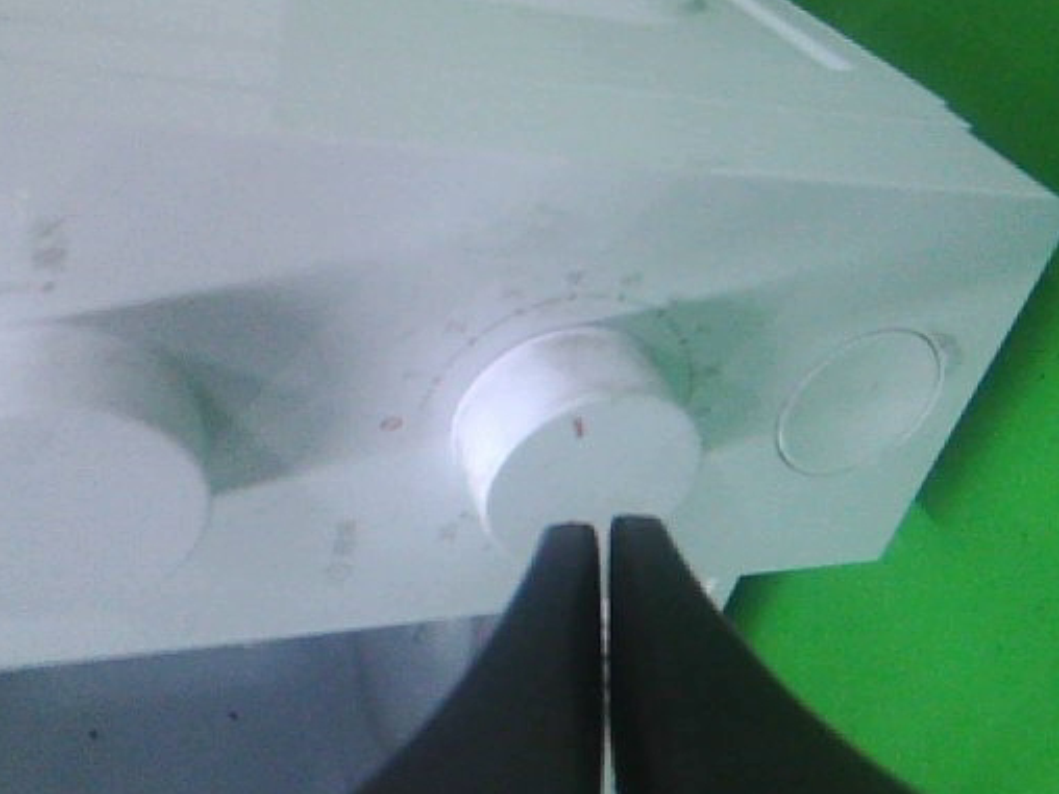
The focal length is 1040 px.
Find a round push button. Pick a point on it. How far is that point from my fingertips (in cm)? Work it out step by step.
Where the fingertips would meet: at (579, 597), depth ≈ 12.0 cm
Round push button: at (862, 403), depth ≈ 18.6 cm
Forward = object depth − fingertip depth = 18.6 − 12.0 = 6.6 cm
Right of the fingertips ≈ 5.0 cm
Down from the fingertips ≈ -1.8 cm
Distance = √(forward² + right² + down²) = √(6.6² + 5.0² + (-1.8)²) = 8.5 cm
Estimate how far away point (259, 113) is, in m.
0.127
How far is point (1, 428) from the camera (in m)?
0.117
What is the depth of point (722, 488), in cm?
18.9
